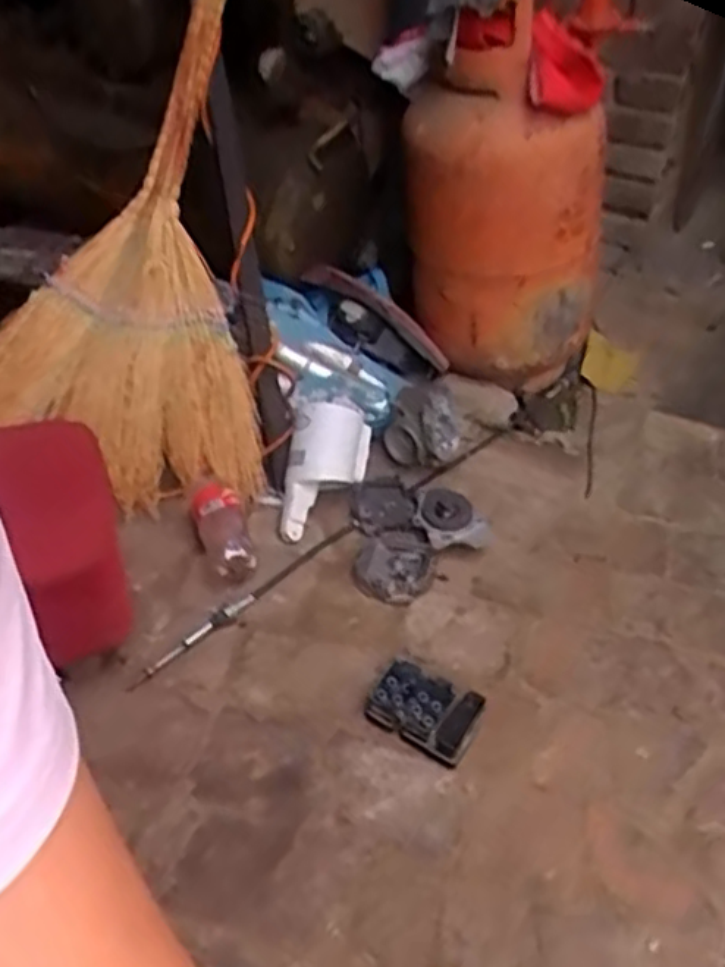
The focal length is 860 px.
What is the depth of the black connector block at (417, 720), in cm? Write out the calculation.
Edges: (374, 682), (473, 736)
Actual span: about 12.8 cm
Apparent span = sqrt((473 - 374)^2 + (736 - 682)^2) = 113 px
Depth = focal length * actual span / apparent span = 860 * 12.8 / 113 = 97.4 cm
